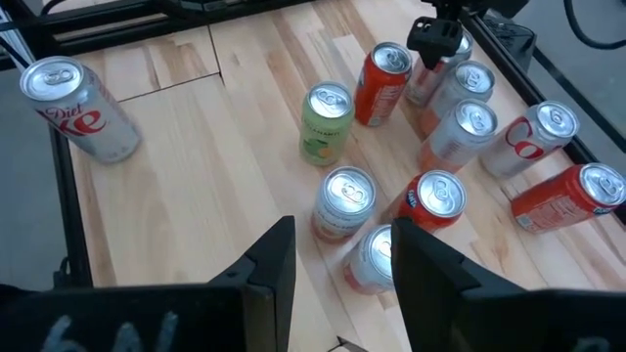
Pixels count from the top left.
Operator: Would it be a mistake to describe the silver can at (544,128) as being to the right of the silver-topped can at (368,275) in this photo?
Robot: no
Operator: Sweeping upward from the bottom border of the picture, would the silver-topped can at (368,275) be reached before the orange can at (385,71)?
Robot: yes
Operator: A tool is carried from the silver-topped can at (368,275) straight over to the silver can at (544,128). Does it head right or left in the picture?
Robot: right
